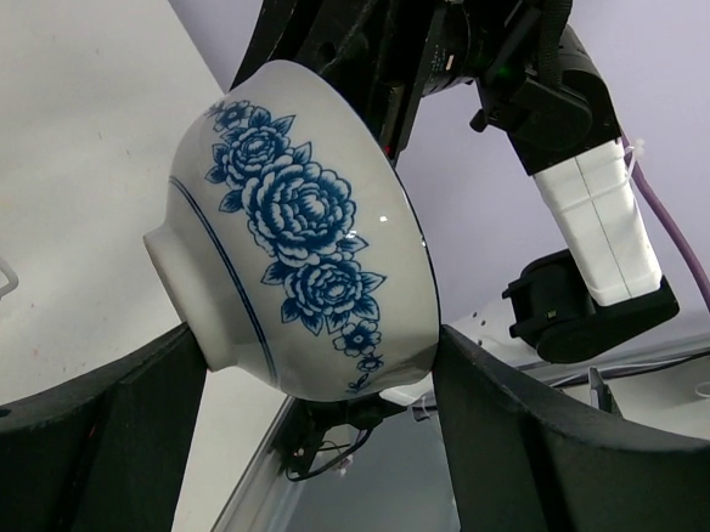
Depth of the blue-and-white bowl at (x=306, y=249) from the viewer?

Roughly 4.6 inches from the viewpoint.

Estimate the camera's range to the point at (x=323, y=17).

Around 7.0 inches.

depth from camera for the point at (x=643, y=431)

Maybe 2.8 inches.

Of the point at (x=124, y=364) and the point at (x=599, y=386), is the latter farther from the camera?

Yes

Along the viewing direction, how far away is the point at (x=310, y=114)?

Roughly 4.8 inches from the viewpoint.

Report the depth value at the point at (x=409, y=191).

That's 31.7 inches.

